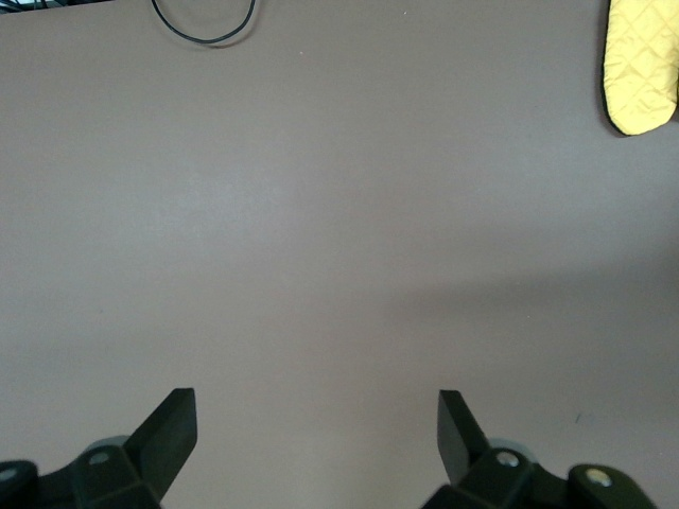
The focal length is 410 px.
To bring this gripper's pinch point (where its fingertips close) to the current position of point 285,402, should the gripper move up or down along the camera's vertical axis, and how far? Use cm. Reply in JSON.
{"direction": "down", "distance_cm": 15.9}

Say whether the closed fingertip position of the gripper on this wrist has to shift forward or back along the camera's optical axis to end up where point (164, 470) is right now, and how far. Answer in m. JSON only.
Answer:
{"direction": "back", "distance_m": 0.039}

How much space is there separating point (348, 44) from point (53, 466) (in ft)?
2.613

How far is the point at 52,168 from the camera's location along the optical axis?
1.988 feet

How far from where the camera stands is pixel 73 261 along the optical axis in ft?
2.032

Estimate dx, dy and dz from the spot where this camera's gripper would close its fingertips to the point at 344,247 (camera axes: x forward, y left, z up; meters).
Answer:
(0.442, -0.012, 0.079)

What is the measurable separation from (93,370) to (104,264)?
16.9 cm

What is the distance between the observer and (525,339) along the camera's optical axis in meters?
0.615

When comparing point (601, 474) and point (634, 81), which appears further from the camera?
point (634, 81)

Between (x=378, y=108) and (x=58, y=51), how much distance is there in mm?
468

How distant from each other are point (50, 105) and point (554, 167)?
0.739 metres

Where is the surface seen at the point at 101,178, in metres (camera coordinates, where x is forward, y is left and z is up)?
(0.606, 0.359, 0.120)

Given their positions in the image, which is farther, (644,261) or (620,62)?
(644,261)

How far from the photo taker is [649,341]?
611 mm

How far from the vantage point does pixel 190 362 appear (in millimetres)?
631

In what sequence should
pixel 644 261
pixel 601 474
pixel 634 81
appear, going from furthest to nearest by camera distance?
pixel 644 261 > pixel 634 81 > pixel 601 474

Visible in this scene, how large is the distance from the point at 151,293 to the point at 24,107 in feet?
1.070

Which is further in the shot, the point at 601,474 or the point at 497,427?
the point at 497,427

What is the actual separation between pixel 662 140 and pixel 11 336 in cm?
101.6

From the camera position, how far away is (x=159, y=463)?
122mm

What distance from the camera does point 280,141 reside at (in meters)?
0.594

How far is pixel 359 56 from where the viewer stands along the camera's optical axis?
0.580 m

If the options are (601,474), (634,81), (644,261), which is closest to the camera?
(601,474)

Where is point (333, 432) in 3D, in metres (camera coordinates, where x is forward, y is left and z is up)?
(0.637, 0.014, -0.269)

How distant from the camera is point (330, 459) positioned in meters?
0.642

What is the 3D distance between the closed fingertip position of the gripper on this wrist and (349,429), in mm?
514

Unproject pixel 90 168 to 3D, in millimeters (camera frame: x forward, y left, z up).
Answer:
(605, 374, 135)
